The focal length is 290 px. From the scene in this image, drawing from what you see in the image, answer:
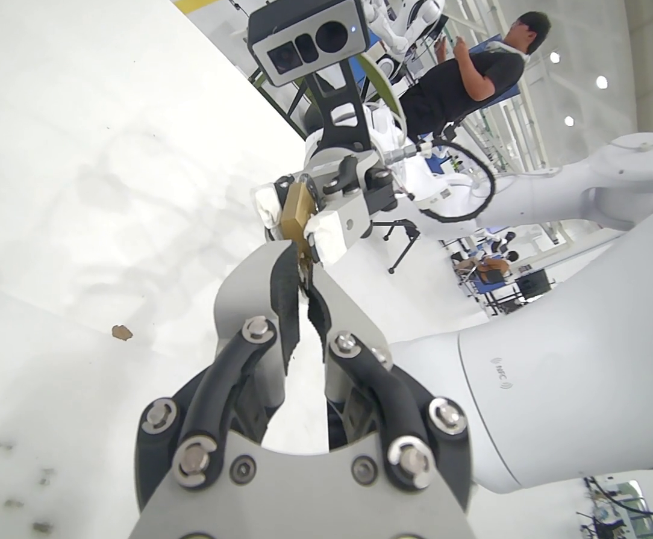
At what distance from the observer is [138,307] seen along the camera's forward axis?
21.7 cm

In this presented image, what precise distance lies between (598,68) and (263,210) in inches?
246.13

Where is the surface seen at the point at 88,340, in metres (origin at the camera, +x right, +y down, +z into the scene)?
(-0.159, 0.048, 0.179)

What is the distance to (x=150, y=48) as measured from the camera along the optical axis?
1.185ft

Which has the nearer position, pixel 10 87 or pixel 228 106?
pixel 10 87

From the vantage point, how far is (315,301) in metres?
0.109

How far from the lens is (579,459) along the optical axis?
307 mm

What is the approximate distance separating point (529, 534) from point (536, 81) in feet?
20.498

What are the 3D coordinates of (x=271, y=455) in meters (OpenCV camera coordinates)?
(-0.012, 0.040, 0.060)

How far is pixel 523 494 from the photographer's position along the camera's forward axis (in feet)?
9.582

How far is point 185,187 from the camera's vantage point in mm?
313

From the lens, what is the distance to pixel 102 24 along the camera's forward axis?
0.995 feet

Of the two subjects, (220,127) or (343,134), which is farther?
(220,127)

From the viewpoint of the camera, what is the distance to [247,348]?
0.080m

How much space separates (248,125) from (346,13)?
1.289 ft

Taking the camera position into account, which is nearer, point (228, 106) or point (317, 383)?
point (317, 383)

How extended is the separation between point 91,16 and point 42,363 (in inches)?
15.66
